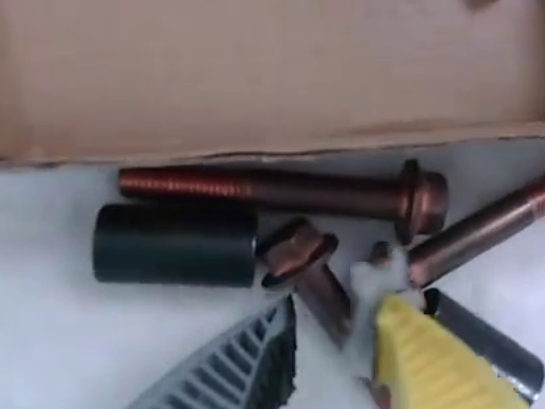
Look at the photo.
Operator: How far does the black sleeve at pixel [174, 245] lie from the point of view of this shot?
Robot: Approximately 0.145 metres
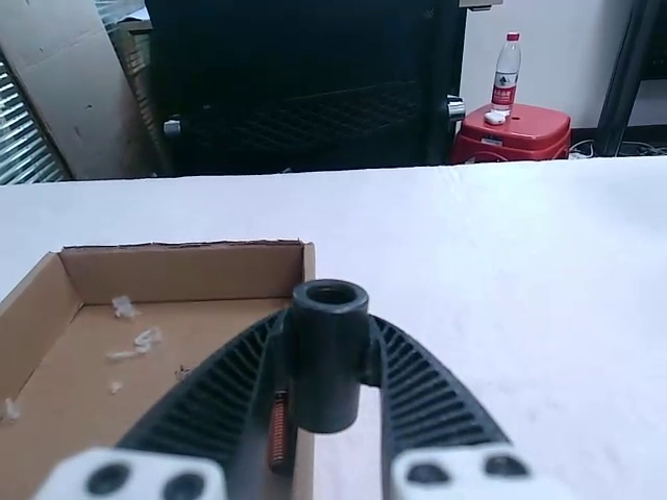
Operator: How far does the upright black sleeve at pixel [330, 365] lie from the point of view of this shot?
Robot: Approximately 0.121 metres
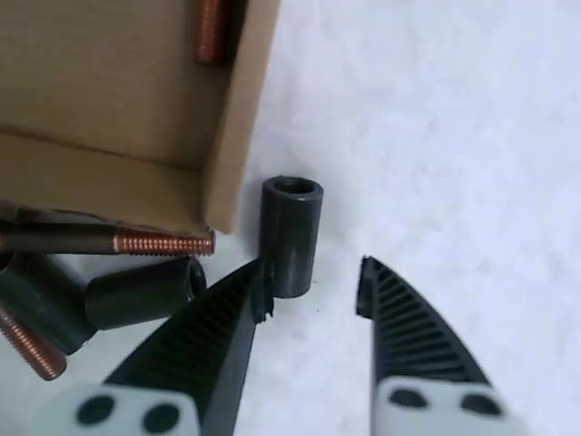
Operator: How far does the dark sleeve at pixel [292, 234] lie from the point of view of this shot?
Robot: Approximately 0.121 metres
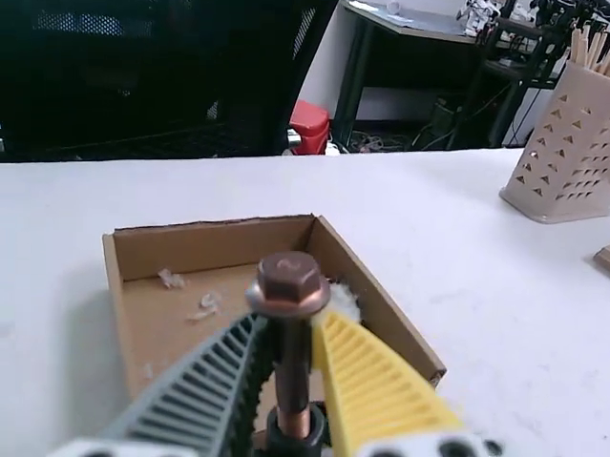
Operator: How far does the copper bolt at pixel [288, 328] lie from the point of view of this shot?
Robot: Approximately 0.118 metres
